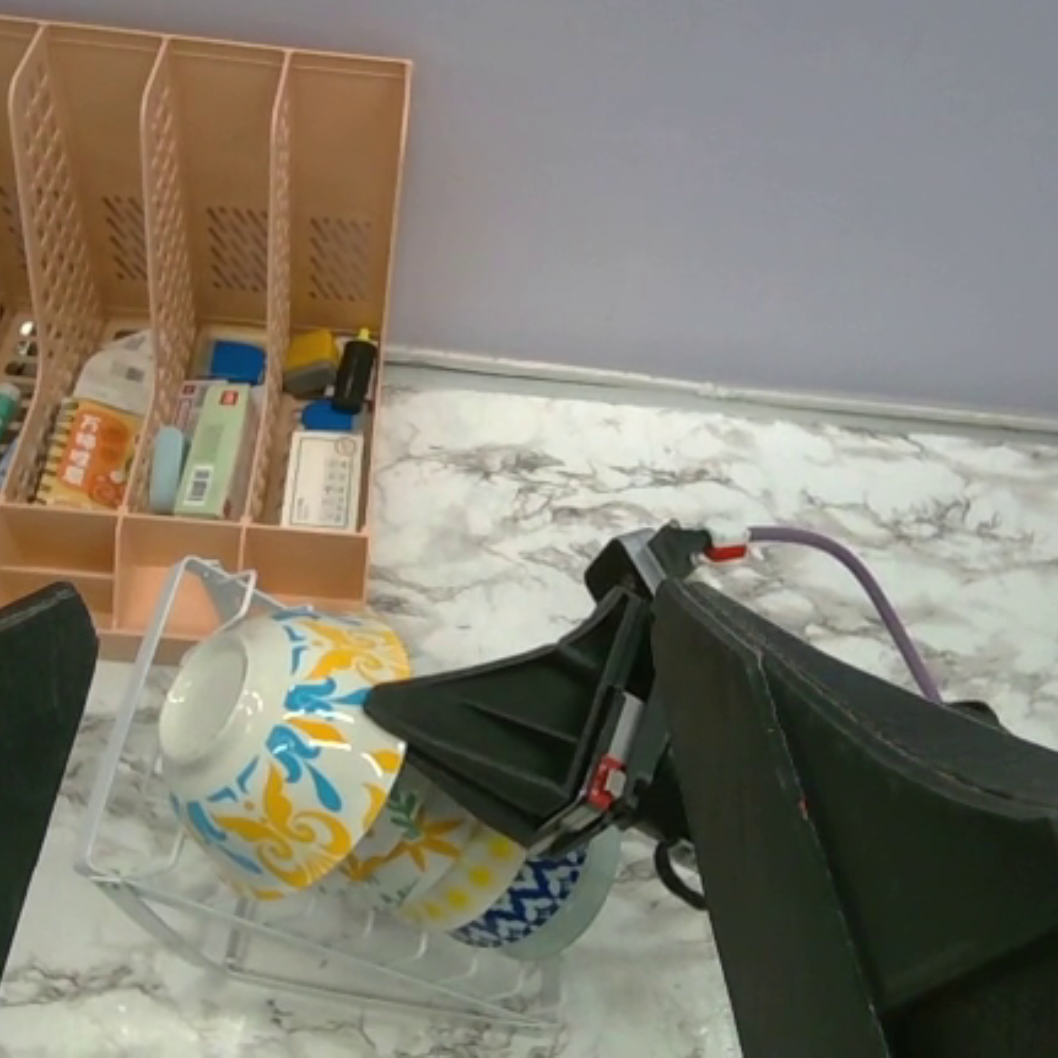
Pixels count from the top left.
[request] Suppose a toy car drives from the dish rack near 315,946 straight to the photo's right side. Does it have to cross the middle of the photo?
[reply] yes
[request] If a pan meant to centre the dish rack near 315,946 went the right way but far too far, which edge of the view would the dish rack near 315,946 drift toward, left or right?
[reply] right
